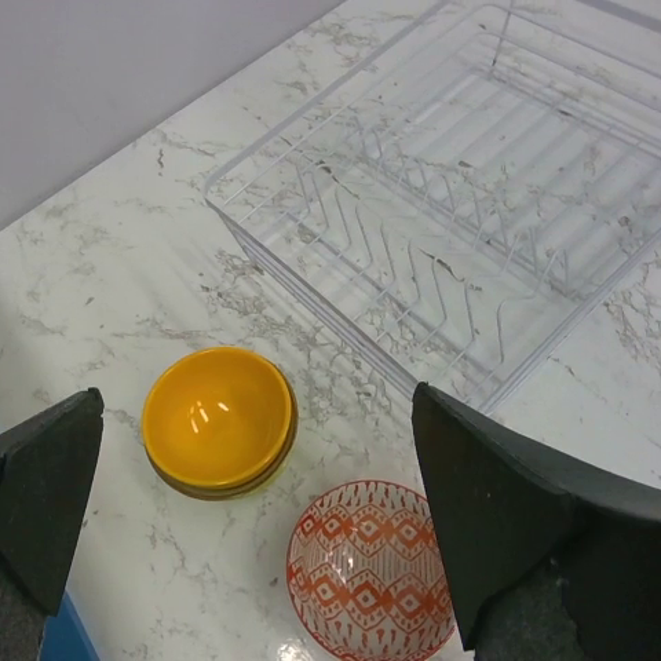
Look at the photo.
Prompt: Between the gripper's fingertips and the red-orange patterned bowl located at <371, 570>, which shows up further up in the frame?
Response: the gripper's fingertips

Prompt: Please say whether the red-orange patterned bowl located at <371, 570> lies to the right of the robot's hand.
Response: yes

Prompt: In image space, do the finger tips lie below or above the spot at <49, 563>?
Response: above

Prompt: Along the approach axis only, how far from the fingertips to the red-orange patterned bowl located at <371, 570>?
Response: about 0.036 m

